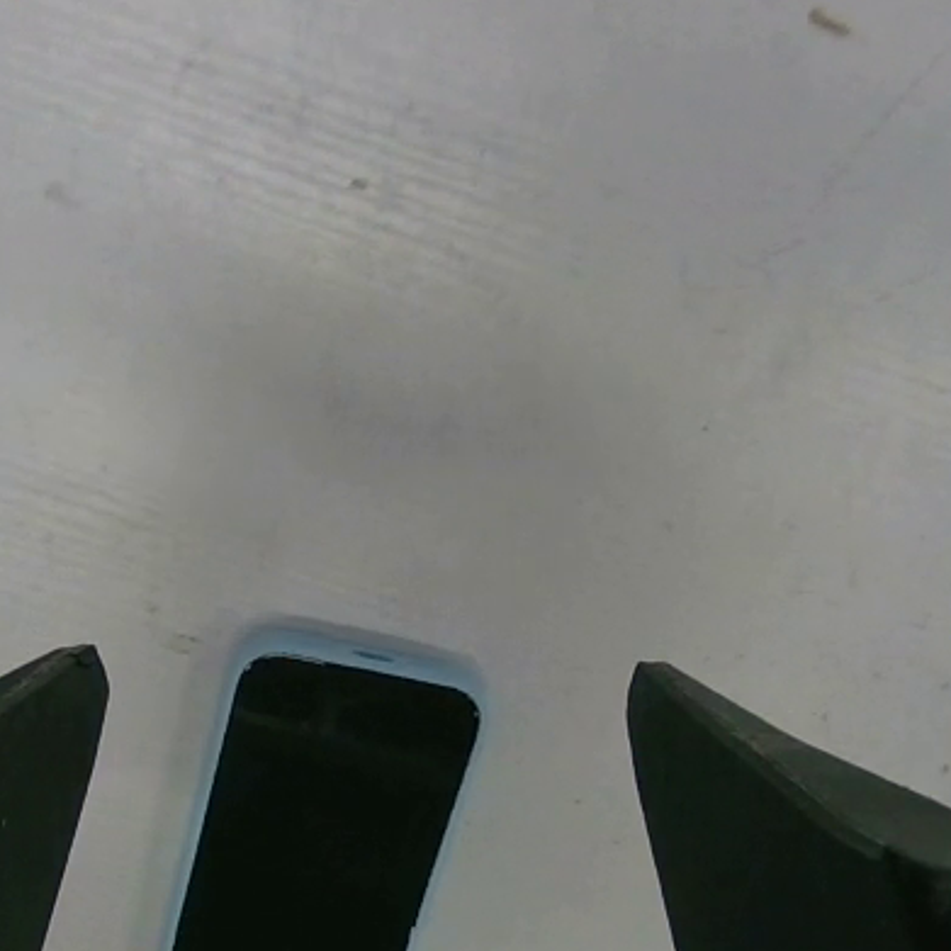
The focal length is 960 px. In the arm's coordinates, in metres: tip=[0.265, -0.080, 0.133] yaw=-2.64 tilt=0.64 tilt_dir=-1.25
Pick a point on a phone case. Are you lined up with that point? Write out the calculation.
Phone case: at (341, 648)
Where the gripper would land if lowered straight down: (324, 516)
Error right in the picture: about 0.005 m
Error up in the picture: about -0.039 m
Picture right, in the arm's axes = (cos(yaw), sin(yaw)) = (cos(-2.64), sin(-2.64)) = (-0.877, -0.481)
Picture up, in the arm's axes = (-sin(yaw), cos(yaw)) = (0.481, -0.877)
Move = error right * picture right + error up * picture up = 0.005 * (-0.877, -0.481) + (-0.039) * (0.481, -0.877) = (-0.023, 0.032) m
Target = tip + move = (0.265, -0.080) + (-0.023, 0.032) = (0.242, -0.048) m
Length of the move = sqrt((-0.023)^2 + 0.032^2) = 0.039 m
Lined up (within 0.02 m)? 0.039 >= 0.02, so no
